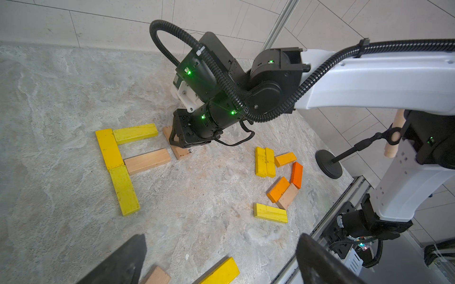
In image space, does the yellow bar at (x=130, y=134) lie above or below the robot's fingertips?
above
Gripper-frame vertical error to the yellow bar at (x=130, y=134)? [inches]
1.6 down
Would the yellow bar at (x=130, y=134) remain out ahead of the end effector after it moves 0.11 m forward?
yes
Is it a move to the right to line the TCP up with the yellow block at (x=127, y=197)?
no
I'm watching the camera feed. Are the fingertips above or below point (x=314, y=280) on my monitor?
above
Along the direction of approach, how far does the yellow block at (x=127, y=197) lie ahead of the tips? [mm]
155
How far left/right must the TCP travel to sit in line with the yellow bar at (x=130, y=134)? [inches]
7.7 to the left
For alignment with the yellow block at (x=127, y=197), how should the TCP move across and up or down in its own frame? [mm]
169 to the left, then 114 down
